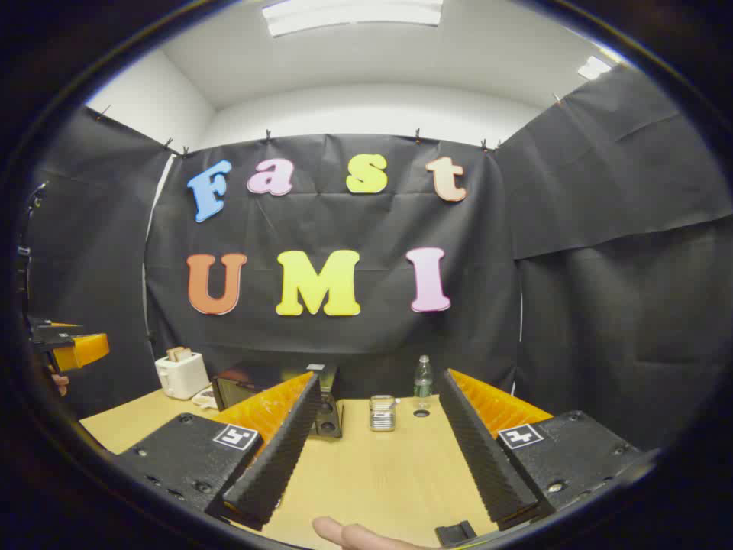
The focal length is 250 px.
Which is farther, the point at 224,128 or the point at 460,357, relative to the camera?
the point at 224,128

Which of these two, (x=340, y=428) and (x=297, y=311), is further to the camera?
(x=297, y=311)

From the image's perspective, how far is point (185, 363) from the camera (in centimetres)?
66.4

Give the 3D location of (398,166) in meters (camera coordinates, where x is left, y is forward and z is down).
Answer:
(-0.154, 1.114, -0.619)

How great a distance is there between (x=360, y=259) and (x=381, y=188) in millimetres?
405

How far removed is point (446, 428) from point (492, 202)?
1.187m

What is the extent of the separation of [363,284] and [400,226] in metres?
0.340

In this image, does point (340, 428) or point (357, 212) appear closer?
point (340, 428)

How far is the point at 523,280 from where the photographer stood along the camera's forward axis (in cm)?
98.6

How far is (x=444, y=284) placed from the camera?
40.27 inches

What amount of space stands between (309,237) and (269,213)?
0.241 meters

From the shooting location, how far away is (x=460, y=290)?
103.0 centimetres

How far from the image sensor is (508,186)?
1.063m

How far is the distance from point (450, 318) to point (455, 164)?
0.913 m

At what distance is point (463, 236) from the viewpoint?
1.049m

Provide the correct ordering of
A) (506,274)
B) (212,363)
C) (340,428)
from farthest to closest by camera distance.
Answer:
(506,274)
(212,363)
(340,428)

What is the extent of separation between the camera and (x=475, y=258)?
3.461 ft

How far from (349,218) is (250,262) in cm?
49.4

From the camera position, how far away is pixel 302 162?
107.8 centimetres

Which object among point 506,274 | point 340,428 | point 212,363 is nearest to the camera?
point 340,428

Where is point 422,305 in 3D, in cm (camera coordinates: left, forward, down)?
(-23.6, 100.3, 14.4)

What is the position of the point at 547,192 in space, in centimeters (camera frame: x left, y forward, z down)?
(-76.6, 77.0, -40.7)

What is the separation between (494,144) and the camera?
1.187 m
